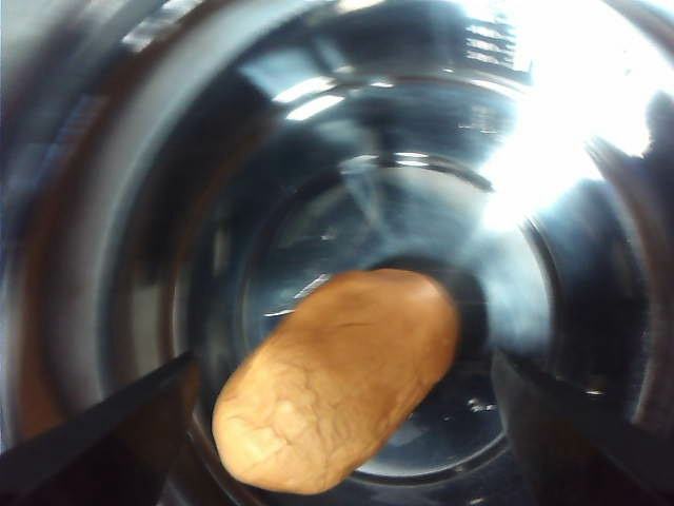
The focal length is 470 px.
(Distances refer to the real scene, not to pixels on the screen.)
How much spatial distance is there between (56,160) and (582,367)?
0.189 meters

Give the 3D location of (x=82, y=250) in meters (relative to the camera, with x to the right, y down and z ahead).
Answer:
(-0.092, 0.000, 0.168)

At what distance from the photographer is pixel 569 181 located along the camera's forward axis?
157 millimetres

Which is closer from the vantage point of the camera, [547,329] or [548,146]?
[548,146]

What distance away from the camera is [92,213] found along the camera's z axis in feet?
0.545

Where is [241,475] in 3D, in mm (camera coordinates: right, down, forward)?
(-33, 70, 149)

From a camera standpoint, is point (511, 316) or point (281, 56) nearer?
point (281, 56)

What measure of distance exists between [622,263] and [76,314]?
0.185m

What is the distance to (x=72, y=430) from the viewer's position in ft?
0.275

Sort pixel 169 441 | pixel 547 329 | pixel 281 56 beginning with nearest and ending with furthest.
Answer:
pixel 169 441 < pixel 281 56 < pixel 547 329

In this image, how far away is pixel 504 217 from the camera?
188mm

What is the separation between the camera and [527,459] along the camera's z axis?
0.106 metres

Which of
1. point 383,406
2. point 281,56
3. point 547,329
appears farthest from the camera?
point 547,329

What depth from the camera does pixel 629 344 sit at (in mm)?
156

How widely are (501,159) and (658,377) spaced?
0.285 feet

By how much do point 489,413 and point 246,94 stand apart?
0.150 metres

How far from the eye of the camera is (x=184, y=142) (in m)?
0.175

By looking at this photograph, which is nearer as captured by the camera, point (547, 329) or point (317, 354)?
point (317, 354)

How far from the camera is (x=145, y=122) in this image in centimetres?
16.3

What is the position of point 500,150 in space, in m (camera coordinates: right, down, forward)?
(0.055, -0.036, 0.170)

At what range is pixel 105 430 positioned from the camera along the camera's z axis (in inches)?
3.30

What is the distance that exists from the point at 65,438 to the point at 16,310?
3.44 inches
